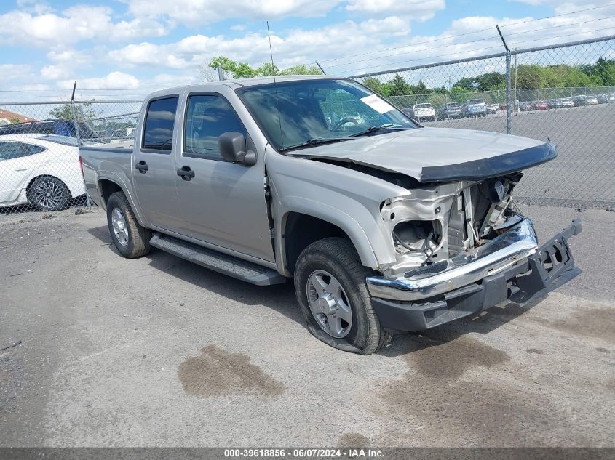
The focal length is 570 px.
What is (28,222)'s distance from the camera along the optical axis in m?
11.0

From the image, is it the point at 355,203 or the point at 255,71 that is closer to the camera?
the point at 355,203

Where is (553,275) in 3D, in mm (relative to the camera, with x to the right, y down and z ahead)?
(1821, 334, 4230)

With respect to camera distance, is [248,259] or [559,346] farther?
[248,259]

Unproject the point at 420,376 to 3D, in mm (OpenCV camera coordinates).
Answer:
(774, 1009, 3922)

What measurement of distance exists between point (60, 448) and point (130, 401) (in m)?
0.57

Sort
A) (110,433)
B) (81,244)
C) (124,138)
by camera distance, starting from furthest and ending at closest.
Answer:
(124,138), (81,244), (110,433)

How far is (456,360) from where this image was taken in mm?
4105

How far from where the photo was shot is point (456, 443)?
10.3ft

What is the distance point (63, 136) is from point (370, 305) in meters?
11.2

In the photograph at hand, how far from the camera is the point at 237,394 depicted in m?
3.91

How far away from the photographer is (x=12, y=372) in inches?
181

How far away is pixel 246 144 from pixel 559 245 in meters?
2.60

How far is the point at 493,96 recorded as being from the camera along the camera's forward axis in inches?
404

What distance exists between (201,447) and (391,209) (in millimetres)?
1875

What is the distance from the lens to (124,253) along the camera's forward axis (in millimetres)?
7699

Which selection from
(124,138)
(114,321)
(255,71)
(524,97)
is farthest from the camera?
(255,71)

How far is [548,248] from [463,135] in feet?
3.62

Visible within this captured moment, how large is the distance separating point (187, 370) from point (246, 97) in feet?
7.91

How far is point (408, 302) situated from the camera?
150 inches

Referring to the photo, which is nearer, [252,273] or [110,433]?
[110,433]

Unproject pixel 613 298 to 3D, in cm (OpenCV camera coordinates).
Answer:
(263, 59, 493)

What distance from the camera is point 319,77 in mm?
5688
